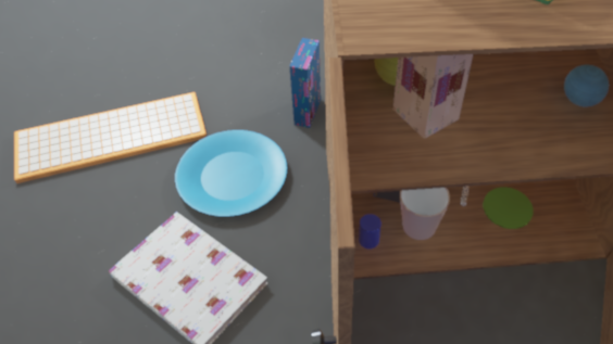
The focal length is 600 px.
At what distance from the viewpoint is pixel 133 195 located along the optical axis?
46.09 inches

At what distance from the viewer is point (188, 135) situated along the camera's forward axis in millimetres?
1243

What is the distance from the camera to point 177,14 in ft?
4.978

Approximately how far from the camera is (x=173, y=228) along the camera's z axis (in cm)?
109.6

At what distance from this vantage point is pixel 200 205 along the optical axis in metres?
1.130

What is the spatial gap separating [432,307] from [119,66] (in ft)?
2.902

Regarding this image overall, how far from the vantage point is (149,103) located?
130.4cm

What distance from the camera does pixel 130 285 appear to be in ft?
3.378

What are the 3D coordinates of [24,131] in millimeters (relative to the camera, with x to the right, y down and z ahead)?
(-561, -83, 1261)

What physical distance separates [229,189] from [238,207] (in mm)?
55

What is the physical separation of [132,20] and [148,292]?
0.770 metres

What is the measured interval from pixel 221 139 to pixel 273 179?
5.92 inches

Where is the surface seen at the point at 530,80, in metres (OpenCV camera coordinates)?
(0.374, -0.152, 0.963)

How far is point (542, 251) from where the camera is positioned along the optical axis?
1.045 metres

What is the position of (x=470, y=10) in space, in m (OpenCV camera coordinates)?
(0.194, -0.192, 0.687)

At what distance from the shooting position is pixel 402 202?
3.322 feet
